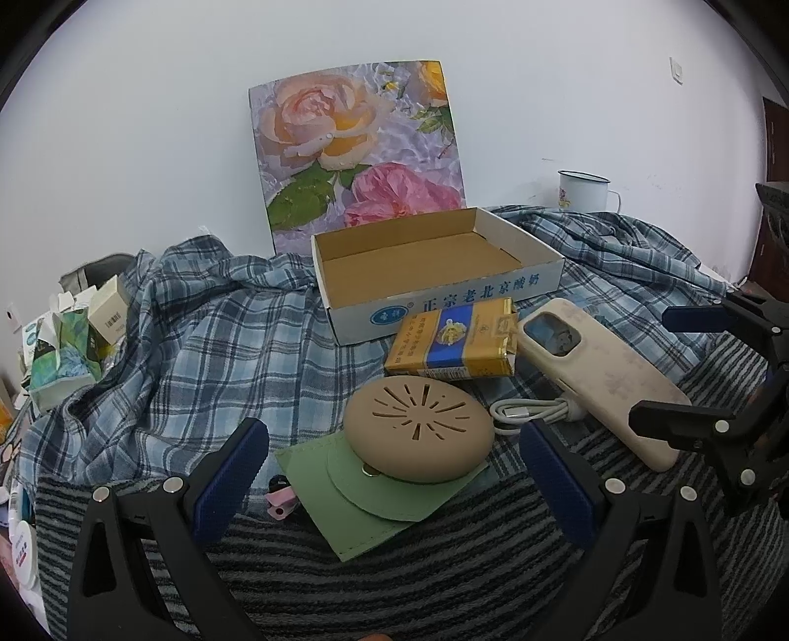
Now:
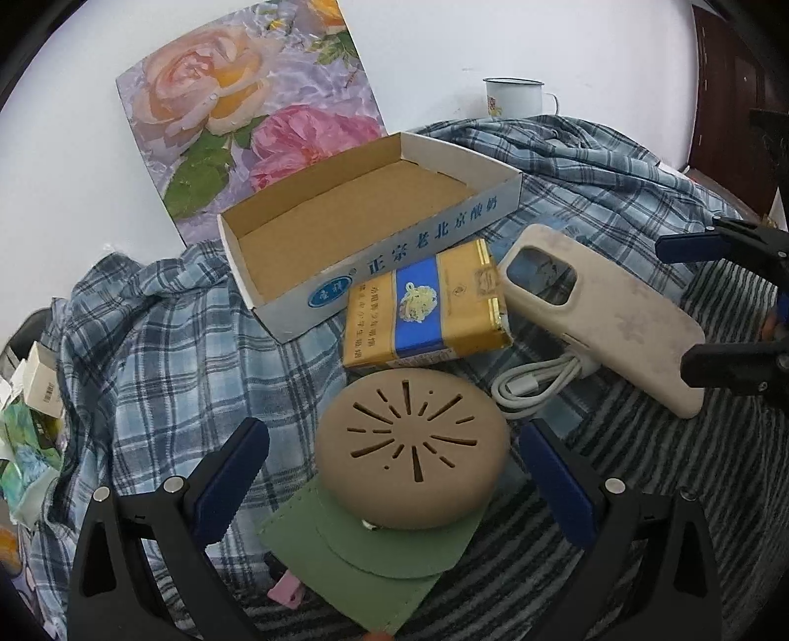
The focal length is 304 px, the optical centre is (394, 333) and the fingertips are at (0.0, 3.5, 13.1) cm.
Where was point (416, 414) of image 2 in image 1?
[428, 407]
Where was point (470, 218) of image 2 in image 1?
[512, 288]
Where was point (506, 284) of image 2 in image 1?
[521, 334]
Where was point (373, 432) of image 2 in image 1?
[392, 407]
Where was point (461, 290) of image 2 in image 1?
[484, 329]
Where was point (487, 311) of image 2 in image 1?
[498, 345]
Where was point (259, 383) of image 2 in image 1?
[314, 366]
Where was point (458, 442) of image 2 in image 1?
[452, 428]
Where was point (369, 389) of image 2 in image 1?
[399, 383]
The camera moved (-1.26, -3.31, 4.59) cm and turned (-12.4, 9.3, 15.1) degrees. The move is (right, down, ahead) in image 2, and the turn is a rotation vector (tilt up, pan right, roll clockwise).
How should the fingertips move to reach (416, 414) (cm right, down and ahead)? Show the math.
Same point in image 1: (428, 407)
Lens distortion: small
Without the rotation = (428, 407) rotated by (12.4, -9.3, -15.1) degrees = (388, 336)
Parallax in y = 336 - 414 = -78 px
Pixels from centre = 336 - 333 = 3 px
Depth = (focal length · move down - pixels from centre · move ahead) / parallax = (304 · (-3.31) - 3 · 4.59) / (-78) = (-1006.24 - 13.77) / (-78) = -1020.01 / (-78) = 13.1 cm
Right of the camera = (x - centre x) · depth / focal length = (416 - 394) · 13.1 / 304 = 0.9 cm
Down from the camera = (y - centre y) · depth / focal length = (414 - 333) · 13.1 / 304 = 3.5 cm
From the fingertips = (right, down, depth) - fingertips = (0.9, 3.5, 13.1) - (0.0, 3.5, 13.1) = (0.9, 0.0, 0.0) cm
Would closing now pinch that exact spot? yes
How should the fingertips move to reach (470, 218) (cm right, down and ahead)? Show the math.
Same point in image 1: (512, 288)
Lens distortion: too large to triangulate
Depth by eye ≈ 21.9 cm
Right of the camera ≈ 5.9 cm
Down from the camera ≈ -8.9 cm
From the fingertips = (right, down, depth) - fingertips = (5.9, -8.9, 21.9) - (0.0, 3.5, 13.1) = (5.9, -12.4, 8.8) cm
Would closing now pinch that exact spot? no
